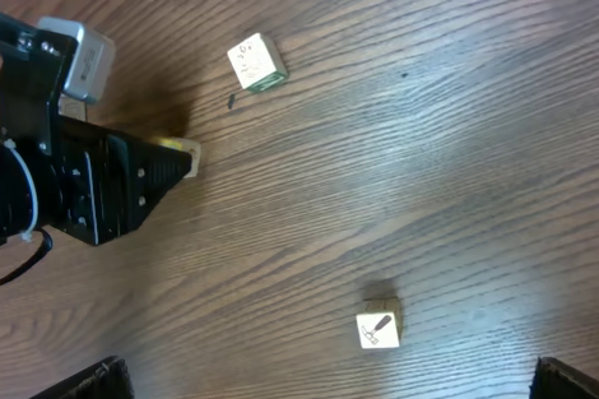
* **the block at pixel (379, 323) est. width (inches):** 1.4
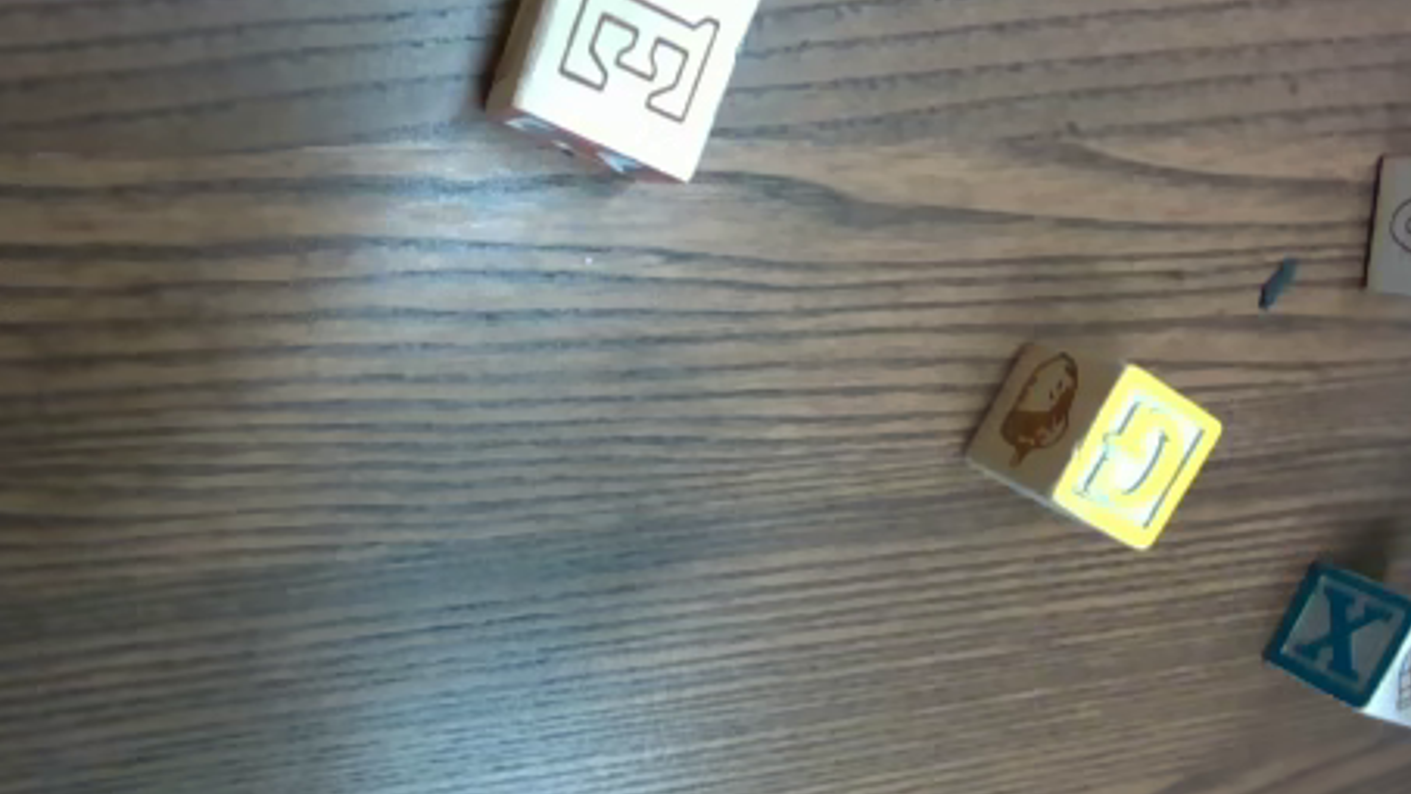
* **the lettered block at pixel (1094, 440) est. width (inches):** 1.6
